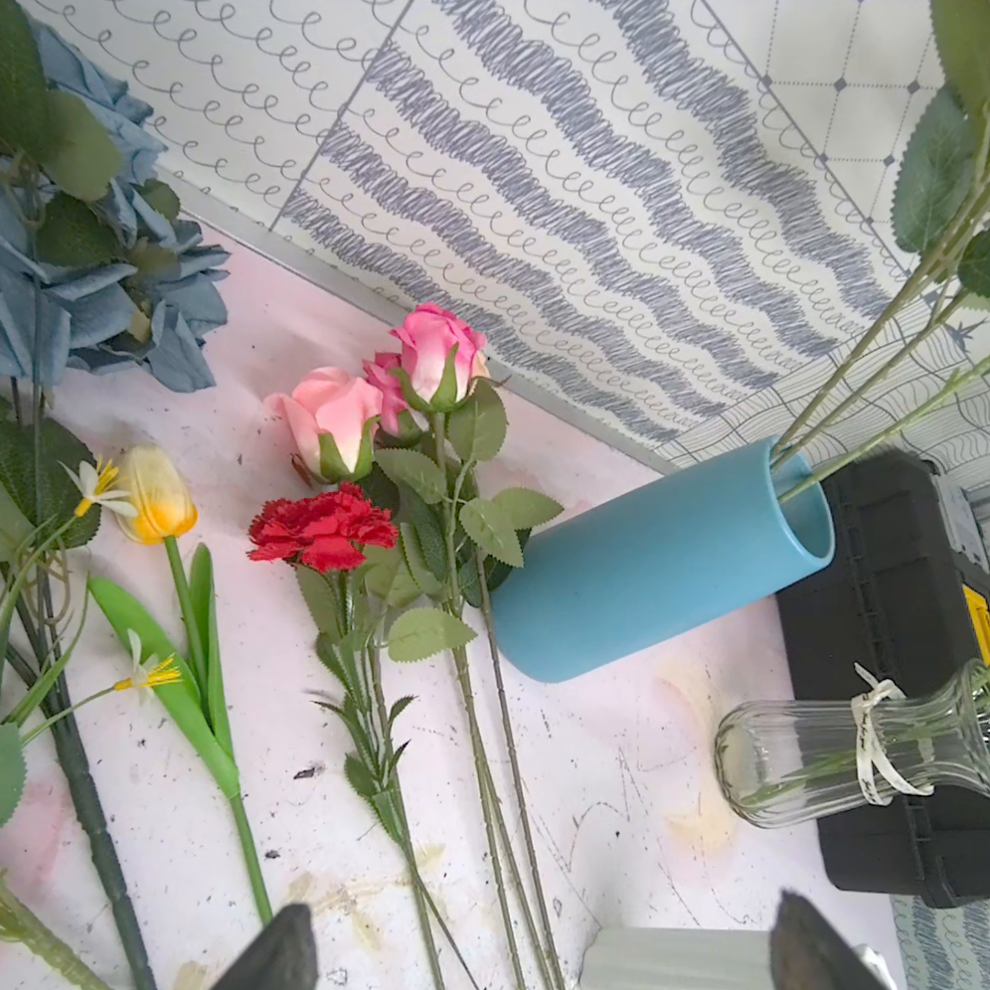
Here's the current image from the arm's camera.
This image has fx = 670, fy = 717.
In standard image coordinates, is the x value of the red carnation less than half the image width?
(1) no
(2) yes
2
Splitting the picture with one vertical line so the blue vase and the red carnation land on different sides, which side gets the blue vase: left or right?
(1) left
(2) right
2
